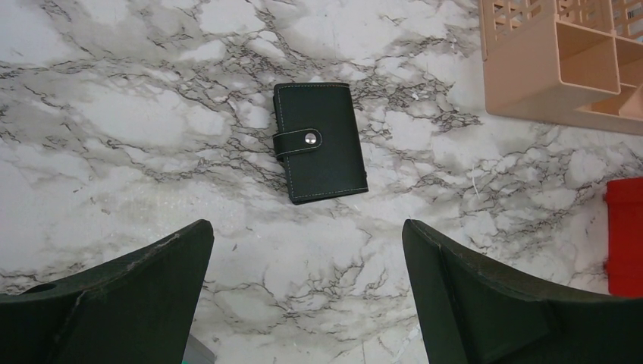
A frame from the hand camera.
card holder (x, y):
(322,148)
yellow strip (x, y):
Not in this picture.
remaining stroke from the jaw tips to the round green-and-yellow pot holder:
No round green-and-yellow pot holder in this image.
